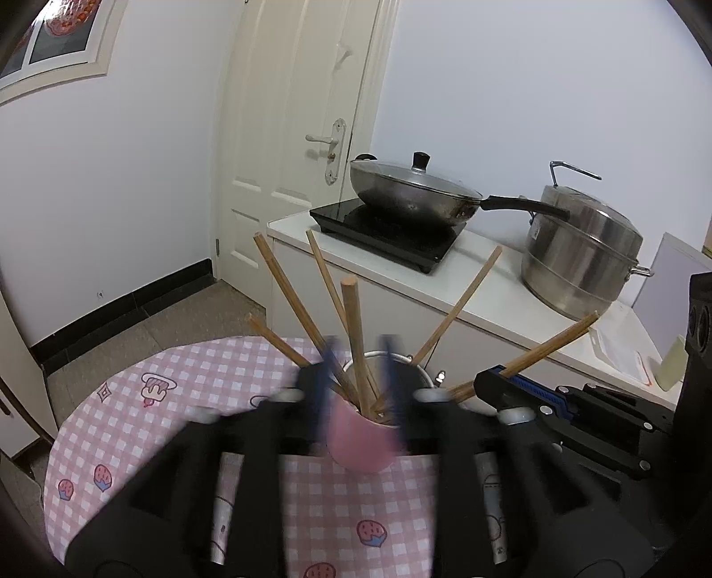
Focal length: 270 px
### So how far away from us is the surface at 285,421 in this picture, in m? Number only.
0.076

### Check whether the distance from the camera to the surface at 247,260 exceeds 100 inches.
No.

